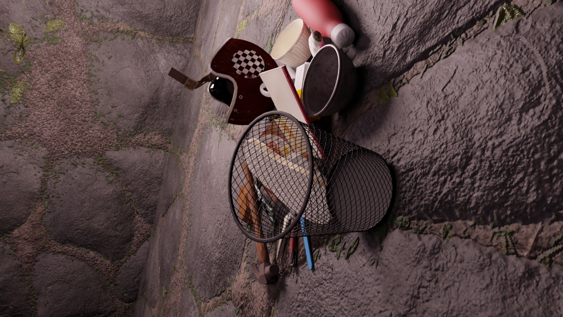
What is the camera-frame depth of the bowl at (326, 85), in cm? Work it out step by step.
Edge pixels: (328, 44), (328, 116)
Actual size across the view: about 14.4 cm
Size in the image = 116 - 44 = 72 px
Focal length: about 400 px
Depth = focal length * actual size / size in the image = 400 * 14.4 / 72 = 80.0 cm
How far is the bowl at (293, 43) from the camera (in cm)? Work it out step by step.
Edge pixels: (295, 19), (295, 67)
Actual size across the view: about 11.9 cm
Size in the image = 67 - 19 = 48 px
Depth = focal length * actual size / size in the image = 400 * 11.9 / 48 = 99.2 cm
